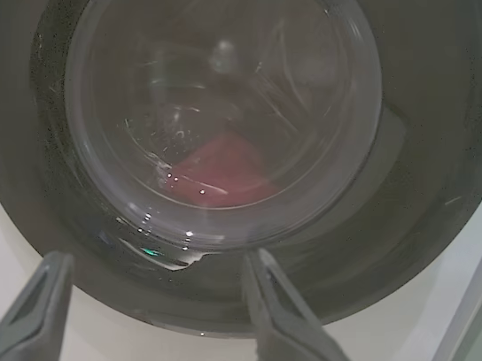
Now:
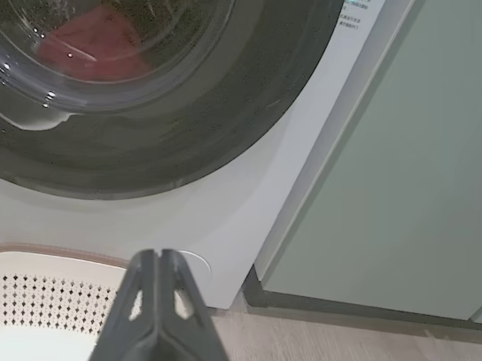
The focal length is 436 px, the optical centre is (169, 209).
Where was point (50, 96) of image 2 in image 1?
[187, 237]
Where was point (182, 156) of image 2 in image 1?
[328, 284]
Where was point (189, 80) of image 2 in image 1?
[328, 206]
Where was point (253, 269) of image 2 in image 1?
out of view
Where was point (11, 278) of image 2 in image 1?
out of view
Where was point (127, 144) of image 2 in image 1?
hidden
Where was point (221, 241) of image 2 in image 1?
out of view
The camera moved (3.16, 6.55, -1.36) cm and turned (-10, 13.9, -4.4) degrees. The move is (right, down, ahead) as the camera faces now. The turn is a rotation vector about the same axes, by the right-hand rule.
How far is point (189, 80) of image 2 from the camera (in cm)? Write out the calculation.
In image 1: (328, 206)
Lens distortion: small
Without the rotation = (328, 206) rotated by (10, -13.9, 4.4) degrees = (220, 139)
Parallax in y = 139 - 80 = 59 px
Pixels from centre = 139 - 209 = -70 px
Depth = (focal length * move down - pixels from centre * move ahead) / parallax = (436 * 6.55 - (-70) * (-1.36)) / 59 = (2855.8 - 95.2) / 59 = 2760.6 / 59 = 46.8 cm
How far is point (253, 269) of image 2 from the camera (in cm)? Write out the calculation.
In image 1: out of view, so can't triangulate
Depth: about 75.4 cm
